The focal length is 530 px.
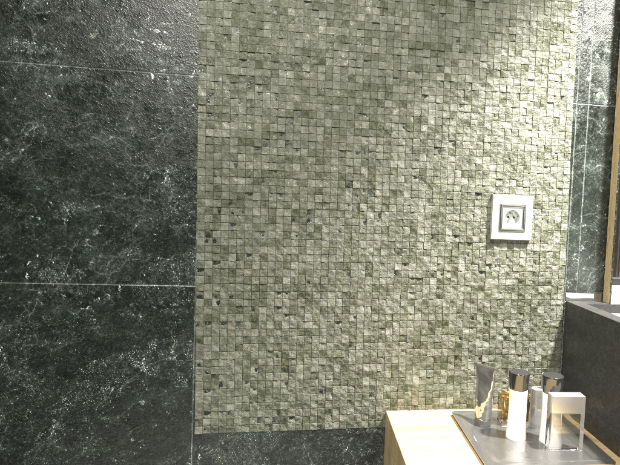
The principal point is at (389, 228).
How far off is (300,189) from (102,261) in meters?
0.54

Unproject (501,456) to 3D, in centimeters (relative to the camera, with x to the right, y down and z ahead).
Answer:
(26, 54, 125)

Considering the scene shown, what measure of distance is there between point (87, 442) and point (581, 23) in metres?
1.78

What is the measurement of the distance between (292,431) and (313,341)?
259 mm

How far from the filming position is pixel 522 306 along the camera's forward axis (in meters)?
1.55

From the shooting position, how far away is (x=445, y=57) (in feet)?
4.82

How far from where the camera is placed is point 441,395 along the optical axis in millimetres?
1525

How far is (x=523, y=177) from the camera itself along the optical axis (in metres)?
1.52

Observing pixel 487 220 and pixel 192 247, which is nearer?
pixel 192 247

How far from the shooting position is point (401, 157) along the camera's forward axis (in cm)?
147

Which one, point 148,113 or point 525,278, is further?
point 525,278

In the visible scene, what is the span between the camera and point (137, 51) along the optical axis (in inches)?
53.1

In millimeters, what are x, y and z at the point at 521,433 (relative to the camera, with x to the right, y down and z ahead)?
(334, 518, 1340)

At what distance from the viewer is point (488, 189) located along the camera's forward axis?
4.95ft

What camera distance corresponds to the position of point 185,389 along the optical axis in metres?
1.42

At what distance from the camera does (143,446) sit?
1.41 meters

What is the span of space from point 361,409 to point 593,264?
801 mm

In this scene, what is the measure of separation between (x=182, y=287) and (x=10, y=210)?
46cm

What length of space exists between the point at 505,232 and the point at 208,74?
0.91m

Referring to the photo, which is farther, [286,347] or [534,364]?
[534,364]

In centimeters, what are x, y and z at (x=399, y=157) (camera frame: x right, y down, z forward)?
(3, -20, 147)
